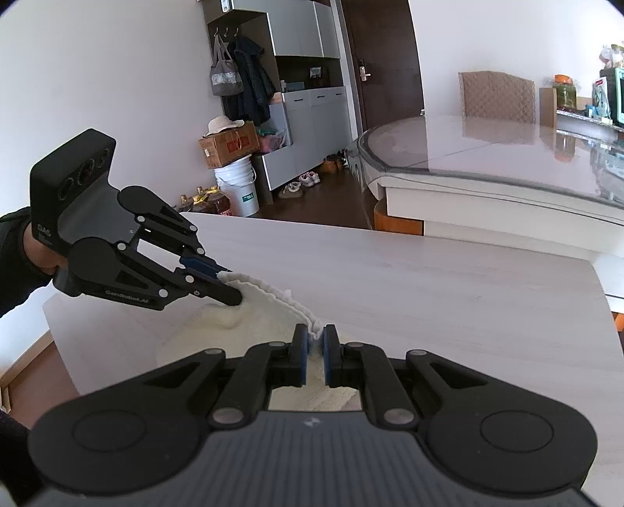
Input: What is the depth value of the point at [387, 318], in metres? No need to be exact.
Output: Estimated at 0.25 m.
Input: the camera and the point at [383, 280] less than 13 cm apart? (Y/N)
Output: N.
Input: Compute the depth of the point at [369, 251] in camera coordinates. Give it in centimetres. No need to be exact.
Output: About 36 cm from the camera.
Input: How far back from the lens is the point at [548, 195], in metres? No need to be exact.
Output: I'd say 0.23 m.
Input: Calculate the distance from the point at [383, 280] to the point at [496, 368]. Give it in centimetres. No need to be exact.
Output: That's roughly 15 cm.
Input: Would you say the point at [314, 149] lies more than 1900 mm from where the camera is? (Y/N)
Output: Y.
